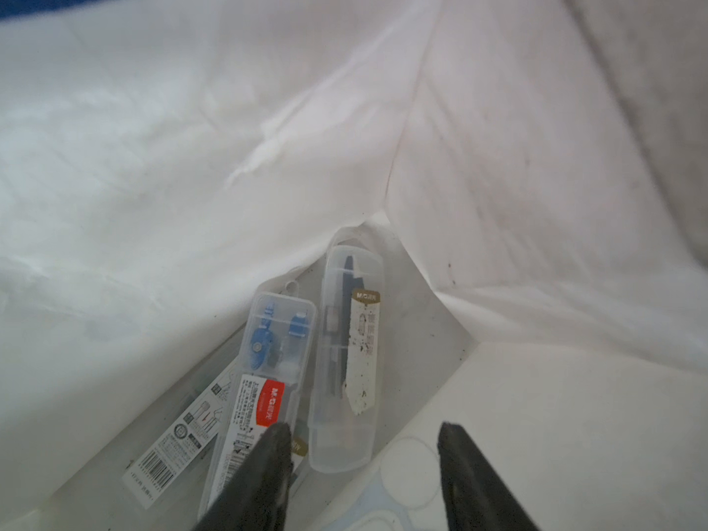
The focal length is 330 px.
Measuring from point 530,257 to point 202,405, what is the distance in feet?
0.700

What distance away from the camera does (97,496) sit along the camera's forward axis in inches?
8.48

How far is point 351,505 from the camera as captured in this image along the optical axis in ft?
0.734

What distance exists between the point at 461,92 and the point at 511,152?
1.8 cm

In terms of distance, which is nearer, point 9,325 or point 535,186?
point 535,186

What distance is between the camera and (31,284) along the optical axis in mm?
124

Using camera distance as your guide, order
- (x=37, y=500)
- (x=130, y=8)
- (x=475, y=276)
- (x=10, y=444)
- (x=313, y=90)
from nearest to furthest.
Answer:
(x=130, y=8), (x=313, y=90), (x=475, y=276), (x=10, y=444), (x=37, y=500)

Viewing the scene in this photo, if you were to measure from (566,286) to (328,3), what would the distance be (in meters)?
0.078

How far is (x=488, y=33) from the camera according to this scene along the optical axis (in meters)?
0.060

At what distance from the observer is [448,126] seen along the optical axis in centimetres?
8.8

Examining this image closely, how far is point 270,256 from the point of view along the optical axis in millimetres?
203

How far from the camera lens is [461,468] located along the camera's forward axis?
8.3cm

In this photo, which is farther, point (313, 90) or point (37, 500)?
point (37, 500)

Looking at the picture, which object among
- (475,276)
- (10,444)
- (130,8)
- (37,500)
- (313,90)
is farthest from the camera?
(37,500)

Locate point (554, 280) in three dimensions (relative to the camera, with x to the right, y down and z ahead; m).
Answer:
(0.049, 0.003, 0.079)

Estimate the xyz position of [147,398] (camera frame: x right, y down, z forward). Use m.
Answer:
(-0.131, 0.079, 0.218)

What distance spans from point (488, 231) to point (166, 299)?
162 millimetres

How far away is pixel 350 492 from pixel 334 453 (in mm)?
41

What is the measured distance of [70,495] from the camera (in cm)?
21.7

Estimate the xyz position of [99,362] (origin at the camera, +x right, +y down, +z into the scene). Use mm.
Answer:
(-130, 46, 176)

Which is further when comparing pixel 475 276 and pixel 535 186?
pixel 475 276

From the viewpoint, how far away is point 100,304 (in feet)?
0.501

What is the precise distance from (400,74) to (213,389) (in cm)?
20.8
